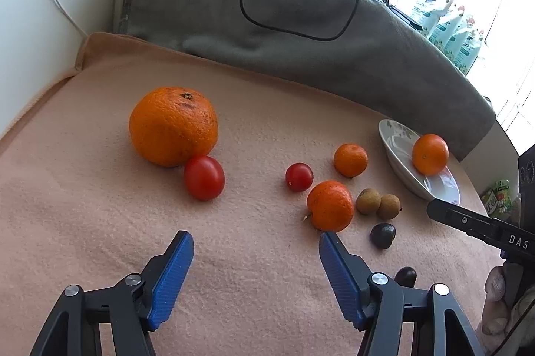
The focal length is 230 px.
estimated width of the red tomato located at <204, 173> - 0.029 m
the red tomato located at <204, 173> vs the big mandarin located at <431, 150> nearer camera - the red tomato
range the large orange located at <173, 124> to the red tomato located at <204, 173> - 0.041 m
